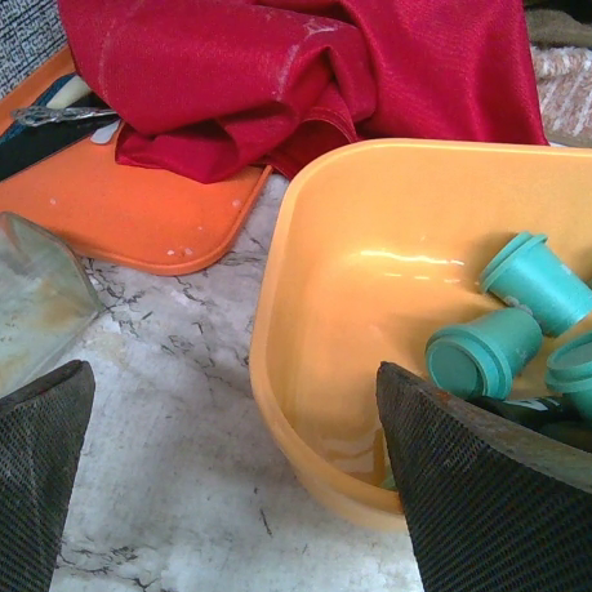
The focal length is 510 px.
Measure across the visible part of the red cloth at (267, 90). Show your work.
Physical size ≈ 24.3 cm
Endpoints: (96, 90), (535, 90)
Apparent size = 535 - 96 = 439 px
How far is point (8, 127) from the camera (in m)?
0.359
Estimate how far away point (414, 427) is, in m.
0.119
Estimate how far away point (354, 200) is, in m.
0.238
